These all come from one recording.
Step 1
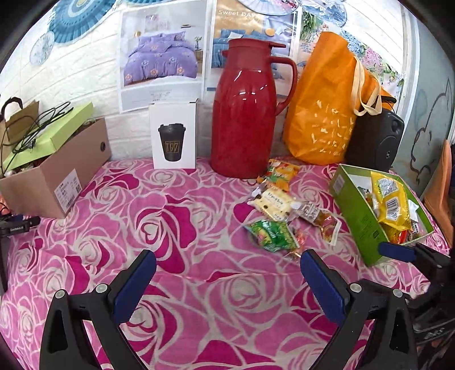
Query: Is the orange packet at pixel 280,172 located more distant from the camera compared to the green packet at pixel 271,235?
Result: Yes.
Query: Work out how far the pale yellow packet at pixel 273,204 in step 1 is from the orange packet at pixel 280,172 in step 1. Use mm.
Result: 91 mm.
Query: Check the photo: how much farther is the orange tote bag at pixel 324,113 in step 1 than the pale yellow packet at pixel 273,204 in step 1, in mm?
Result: 44 mm.
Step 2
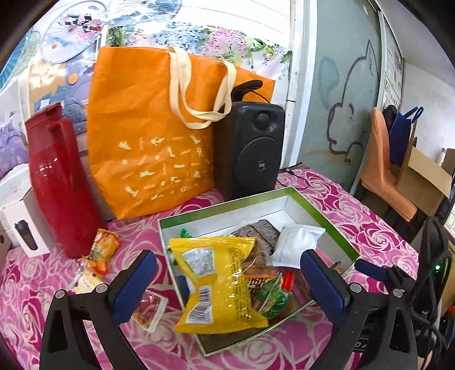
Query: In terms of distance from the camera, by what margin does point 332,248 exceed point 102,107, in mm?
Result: 105 mm.
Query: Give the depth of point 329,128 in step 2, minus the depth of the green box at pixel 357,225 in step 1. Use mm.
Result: 347 mm.
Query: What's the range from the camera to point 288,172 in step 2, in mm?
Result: 555 mm.
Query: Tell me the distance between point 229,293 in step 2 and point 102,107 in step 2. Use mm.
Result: 283 mm.
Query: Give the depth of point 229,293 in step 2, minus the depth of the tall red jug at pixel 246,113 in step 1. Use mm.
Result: -157 mm.
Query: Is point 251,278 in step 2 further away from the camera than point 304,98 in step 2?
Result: No.
